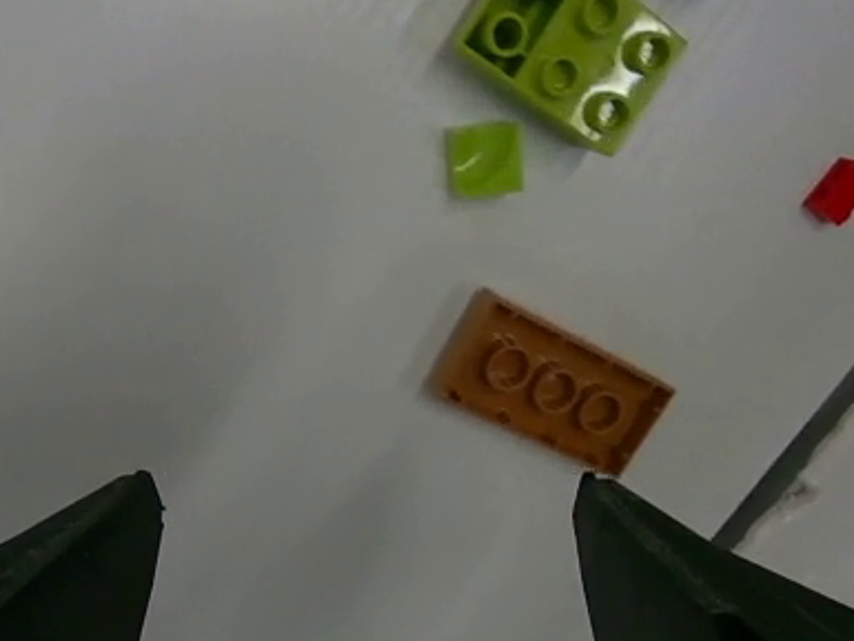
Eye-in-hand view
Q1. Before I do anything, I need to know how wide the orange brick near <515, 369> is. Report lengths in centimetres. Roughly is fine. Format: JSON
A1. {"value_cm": 3}

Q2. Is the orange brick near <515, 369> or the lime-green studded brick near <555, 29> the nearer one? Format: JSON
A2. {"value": "lime-green studded brick"}

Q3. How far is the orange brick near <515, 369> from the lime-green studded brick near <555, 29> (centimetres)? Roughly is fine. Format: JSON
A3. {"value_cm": 9}

